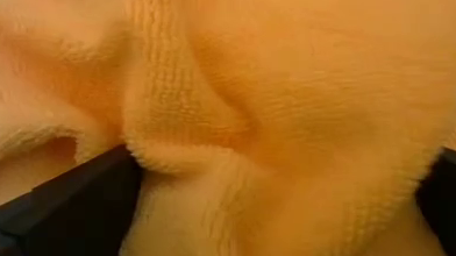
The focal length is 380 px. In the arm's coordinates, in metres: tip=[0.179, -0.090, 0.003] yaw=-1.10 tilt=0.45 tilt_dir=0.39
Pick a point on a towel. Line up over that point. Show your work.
Towel: at (232, 27)
Spot straight below the gripper: (271, 162)
Error right in the picture ≈ -0.012 m
Error up in the picture ≈ 0.035 m
Picture right, in the arm's axes = (cos(yaw), sin(yaw)) = (cos(-1.10), sin(-1.10)) = (0.454, -0.891)
Picture up, in the arm's axes = (-sin(yaw), cos(yaw)) = (0.891, 0.454)
Move = error right × picture right + error up × picture up = -0.012 × (0.454, -0.891) + 0.035 × (0.891, 0.454) = (0.026, 0.027) m
Target = tip + move = (0.179, -0.090) + (0.026, 0.027) = (0.205, -0.063) m
Length of the move = √(0.026² + 0.027²) = 0.037 m
Lined up to begin with (within 0.02 m)? 0.037 ≥ 0.02, so no
